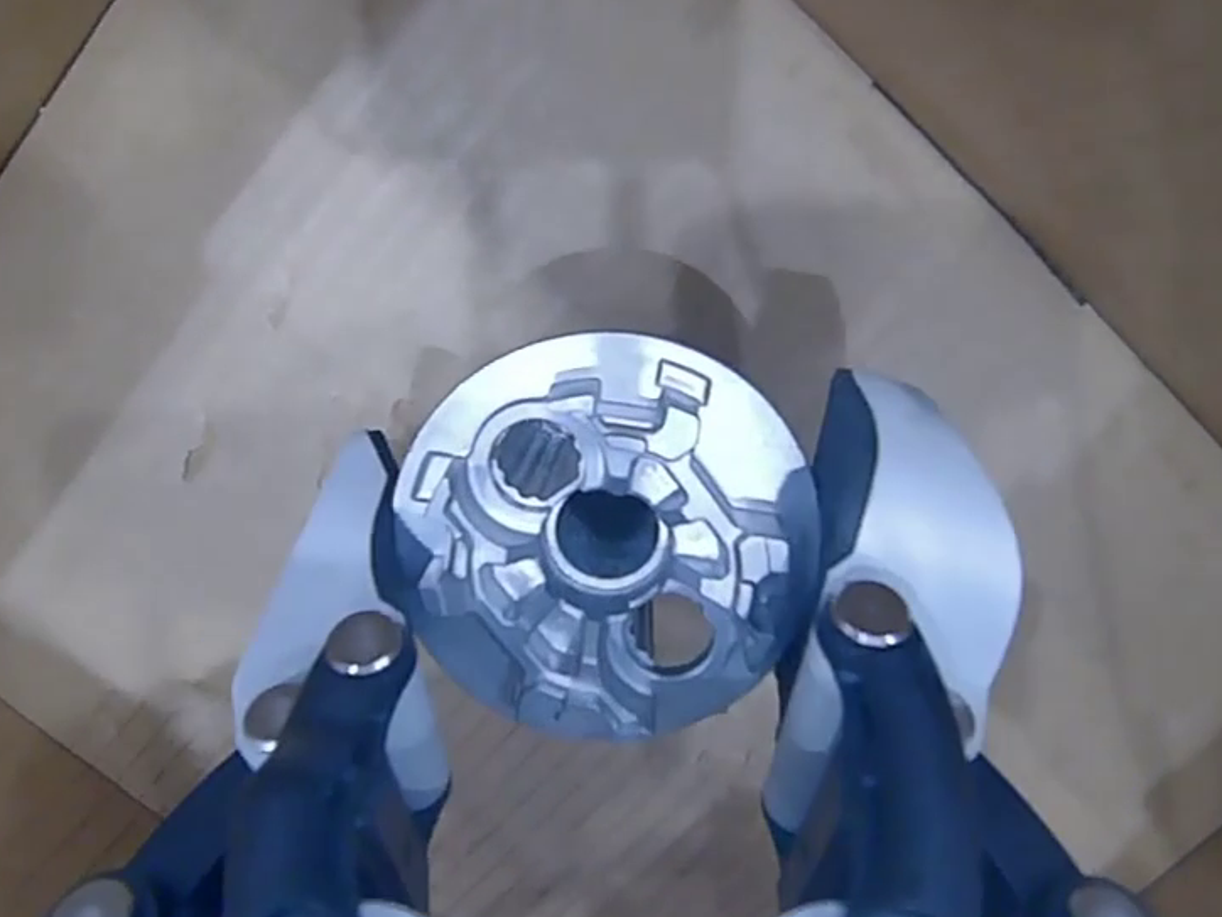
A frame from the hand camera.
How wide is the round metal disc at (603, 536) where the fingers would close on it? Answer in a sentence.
Measured across, the round metal disc at (603, 536) comes to 2.1 inches.
